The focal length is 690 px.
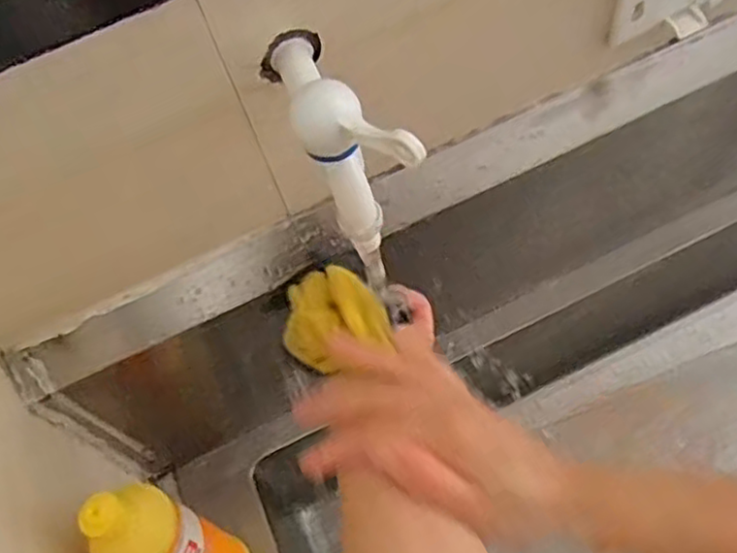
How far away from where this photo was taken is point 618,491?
360mm

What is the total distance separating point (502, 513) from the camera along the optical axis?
346mm

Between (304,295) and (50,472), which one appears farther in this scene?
(50,472)

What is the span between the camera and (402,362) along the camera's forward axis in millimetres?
406

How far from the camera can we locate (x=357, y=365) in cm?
40.4

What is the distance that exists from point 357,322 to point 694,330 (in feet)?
2.09

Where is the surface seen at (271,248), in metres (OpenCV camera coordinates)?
(-0.073, -0.021, 0.519)

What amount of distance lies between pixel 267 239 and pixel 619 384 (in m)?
0.54

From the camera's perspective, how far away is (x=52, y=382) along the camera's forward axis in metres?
0.50

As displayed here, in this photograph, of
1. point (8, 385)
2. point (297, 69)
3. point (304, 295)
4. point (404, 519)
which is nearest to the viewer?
point (404, 519)

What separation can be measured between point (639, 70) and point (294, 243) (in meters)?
0.30

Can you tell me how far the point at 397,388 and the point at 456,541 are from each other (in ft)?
0.28

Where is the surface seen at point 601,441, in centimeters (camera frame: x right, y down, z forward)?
(27.8, 19.7, 82.4)

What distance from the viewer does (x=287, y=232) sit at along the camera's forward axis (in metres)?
0.52

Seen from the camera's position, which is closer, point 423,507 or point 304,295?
point 423,507

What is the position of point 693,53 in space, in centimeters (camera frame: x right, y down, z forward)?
(25.2, -17.2, 53.6)

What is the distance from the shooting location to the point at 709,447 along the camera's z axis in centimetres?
82.7

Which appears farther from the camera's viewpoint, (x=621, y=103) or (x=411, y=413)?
(x=621, y=103)

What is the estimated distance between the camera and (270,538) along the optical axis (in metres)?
0.65

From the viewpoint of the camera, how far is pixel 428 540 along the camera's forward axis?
12.82 inches

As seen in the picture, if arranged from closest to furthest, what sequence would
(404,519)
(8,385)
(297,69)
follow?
1. (404,519)
2. (297,69)
3. (8,385)

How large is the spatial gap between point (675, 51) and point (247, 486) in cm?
53.5

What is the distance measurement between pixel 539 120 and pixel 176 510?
1.270 feet
